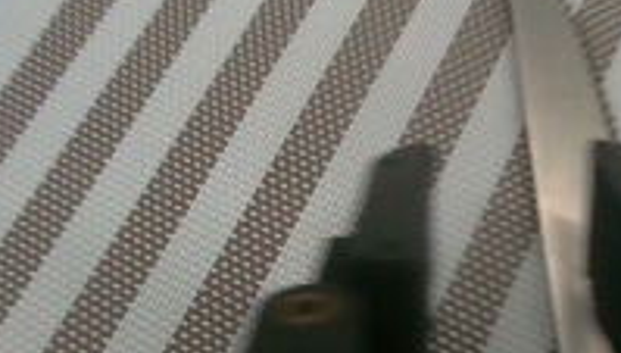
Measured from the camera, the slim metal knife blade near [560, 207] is 12.9 centimetres away.
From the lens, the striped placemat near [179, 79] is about 16.1 centimetres away.
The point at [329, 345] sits 6.7 centimetres from the camera.
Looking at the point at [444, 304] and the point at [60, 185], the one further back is the point at [60, 185].
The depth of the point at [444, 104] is 14.3 centimetres.
